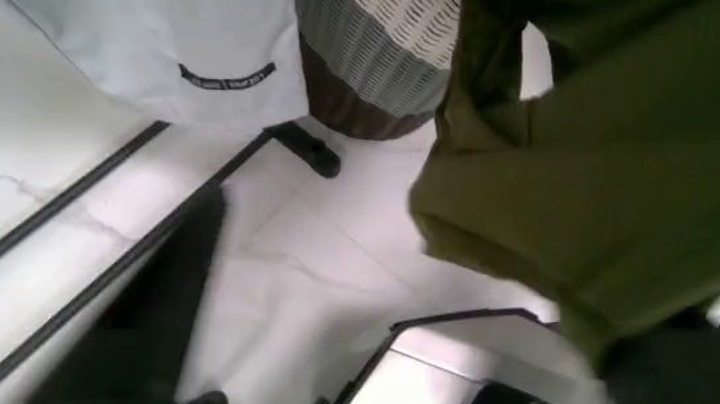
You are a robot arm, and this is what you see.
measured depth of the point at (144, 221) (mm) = 661
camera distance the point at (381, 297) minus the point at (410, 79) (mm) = 128
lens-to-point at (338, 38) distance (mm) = 592
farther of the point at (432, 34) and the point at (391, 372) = point at (432, 34)
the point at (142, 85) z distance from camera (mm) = 415
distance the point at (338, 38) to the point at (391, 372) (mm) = 434
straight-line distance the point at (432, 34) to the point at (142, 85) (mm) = 311
